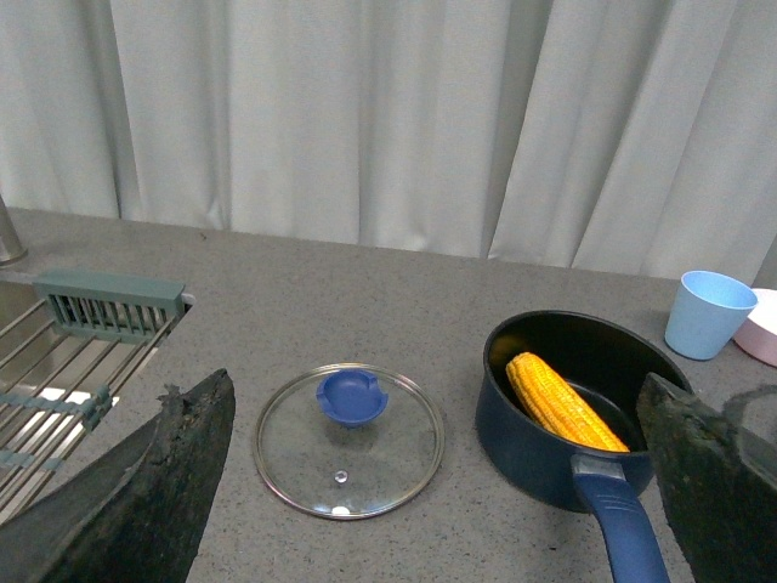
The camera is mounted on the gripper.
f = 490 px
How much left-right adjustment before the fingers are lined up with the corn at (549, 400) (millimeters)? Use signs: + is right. 127
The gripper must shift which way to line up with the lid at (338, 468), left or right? left
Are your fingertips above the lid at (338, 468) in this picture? yes
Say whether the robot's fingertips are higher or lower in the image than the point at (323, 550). higher
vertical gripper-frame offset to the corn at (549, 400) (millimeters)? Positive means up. -212
